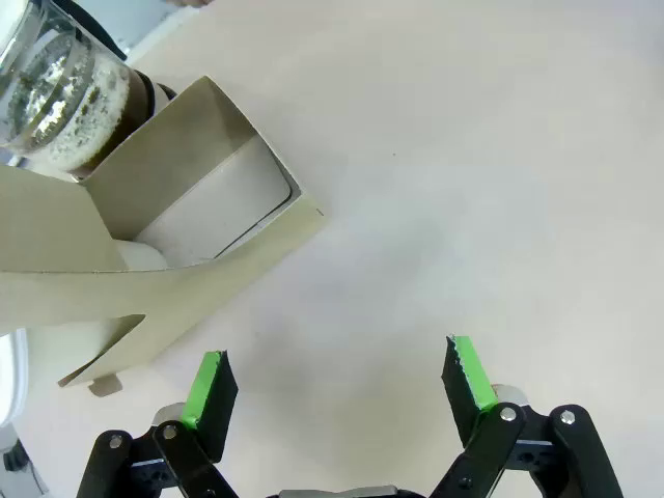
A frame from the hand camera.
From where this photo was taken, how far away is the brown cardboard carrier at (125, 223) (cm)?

23.4 cm.

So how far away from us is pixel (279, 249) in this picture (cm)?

22.6 cm.

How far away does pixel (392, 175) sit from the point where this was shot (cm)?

23.9 cm.

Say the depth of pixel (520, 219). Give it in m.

0.225 m.

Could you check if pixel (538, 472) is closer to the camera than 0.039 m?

No.

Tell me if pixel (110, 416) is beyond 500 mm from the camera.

No.

